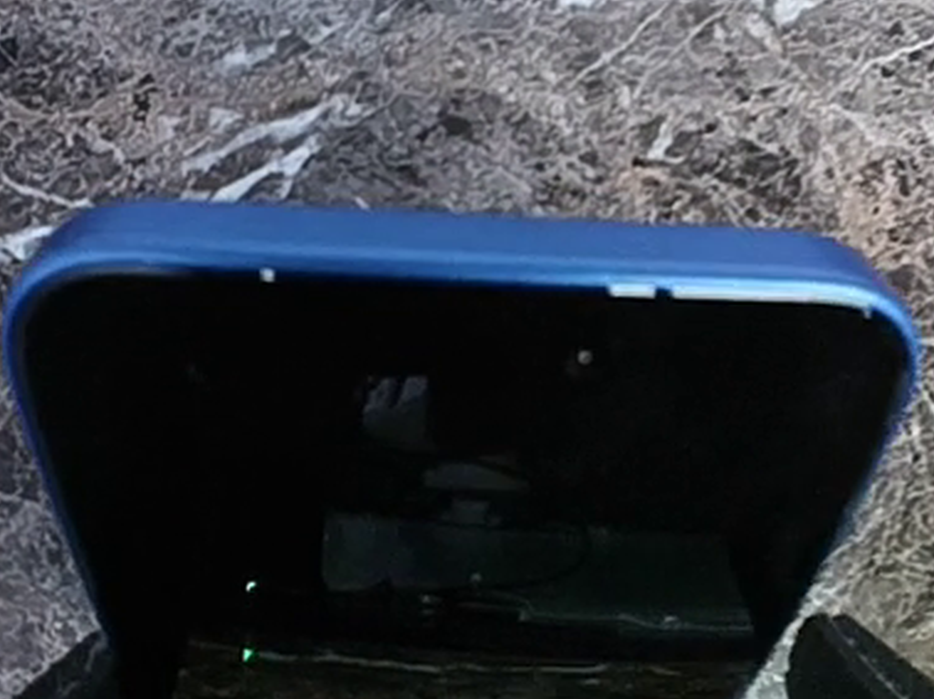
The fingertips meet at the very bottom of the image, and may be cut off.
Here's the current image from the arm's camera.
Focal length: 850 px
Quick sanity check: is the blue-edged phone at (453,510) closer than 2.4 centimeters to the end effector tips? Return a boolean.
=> False
